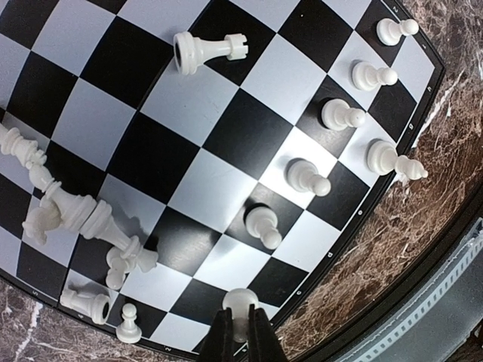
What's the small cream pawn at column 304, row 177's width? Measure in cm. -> Approx. 1.4 cm.
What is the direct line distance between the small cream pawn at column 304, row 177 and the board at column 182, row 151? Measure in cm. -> Approx. 5.6 cm.
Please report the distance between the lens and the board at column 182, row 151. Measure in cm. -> Approx. 11.2 cm.
